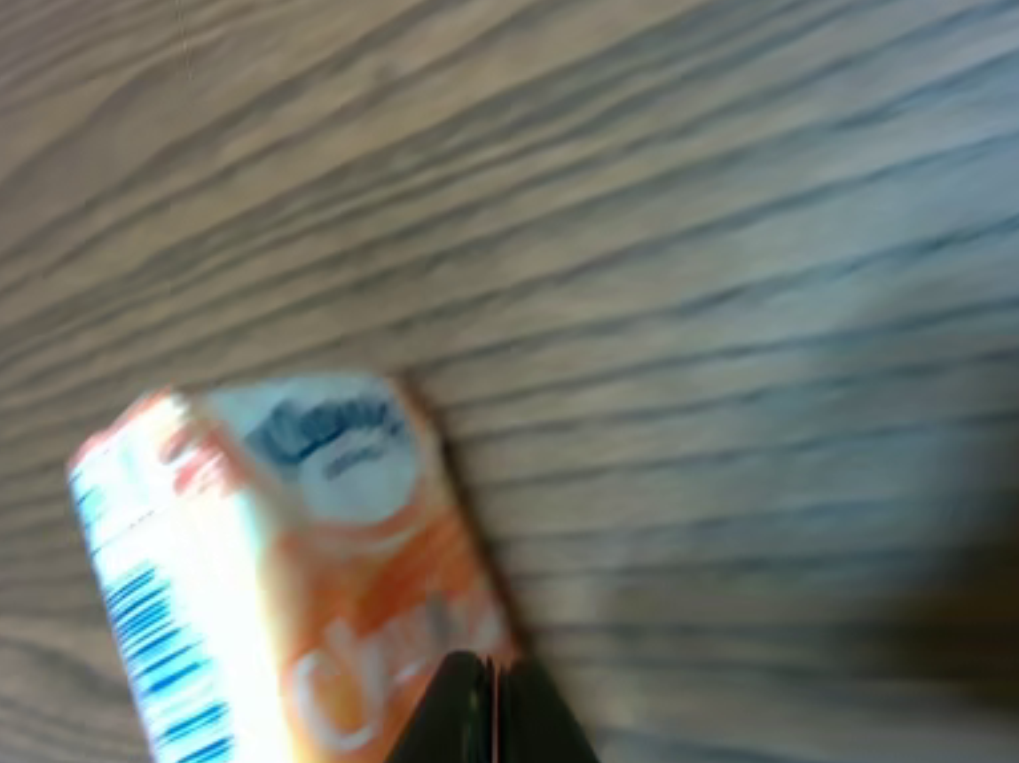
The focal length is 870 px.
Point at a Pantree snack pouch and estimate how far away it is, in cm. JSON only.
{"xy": [293, 583], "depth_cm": 10.0}
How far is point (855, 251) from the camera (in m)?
0.113
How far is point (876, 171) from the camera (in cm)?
11.2
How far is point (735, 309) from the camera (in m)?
0.121
